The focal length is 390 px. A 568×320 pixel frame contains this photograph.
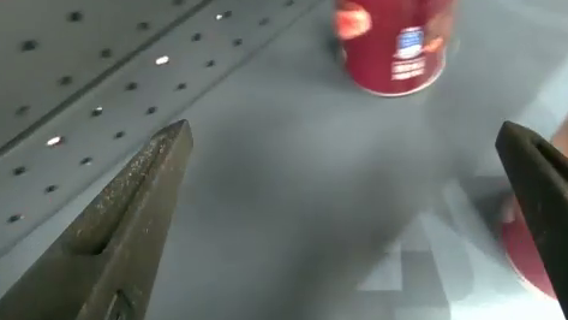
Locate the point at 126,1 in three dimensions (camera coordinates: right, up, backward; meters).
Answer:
(-0.077, 0.078, -0.198)

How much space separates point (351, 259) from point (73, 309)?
0.455 ft

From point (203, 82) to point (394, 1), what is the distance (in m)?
0.133

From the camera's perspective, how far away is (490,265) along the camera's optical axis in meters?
0.175

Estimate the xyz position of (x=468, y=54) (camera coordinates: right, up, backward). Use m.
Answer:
(0.122, 0.069, -0.249)

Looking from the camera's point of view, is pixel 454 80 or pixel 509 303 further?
pixel 454 80

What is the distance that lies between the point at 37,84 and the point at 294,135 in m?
0.132

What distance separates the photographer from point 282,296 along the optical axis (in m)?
0.185

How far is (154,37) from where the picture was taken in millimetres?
220

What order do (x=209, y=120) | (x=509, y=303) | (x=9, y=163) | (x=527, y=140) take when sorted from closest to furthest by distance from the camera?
(x=527, y=140) → (x=509, y=303) → (x=9, y=163) → (x=209, y=120)

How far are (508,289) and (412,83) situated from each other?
125 mm

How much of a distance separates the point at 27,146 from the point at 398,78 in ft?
0.671

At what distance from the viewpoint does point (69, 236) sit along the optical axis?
8.5 cm

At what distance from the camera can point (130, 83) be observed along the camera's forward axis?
23.0cm

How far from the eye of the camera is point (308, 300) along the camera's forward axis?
0.182 meters

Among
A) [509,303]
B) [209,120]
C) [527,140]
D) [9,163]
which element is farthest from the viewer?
[209,120]

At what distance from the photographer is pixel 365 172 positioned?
214mm

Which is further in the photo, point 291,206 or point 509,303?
point 291,206

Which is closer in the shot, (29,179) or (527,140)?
(527,140)

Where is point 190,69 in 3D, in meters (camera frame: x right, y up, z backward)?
(-0.058, 0.056, -0.248)

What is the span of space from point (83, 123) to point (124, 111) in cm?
2.3

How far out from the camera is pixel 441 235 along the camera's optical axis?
0.614ft

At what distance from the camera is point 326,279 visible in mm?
185
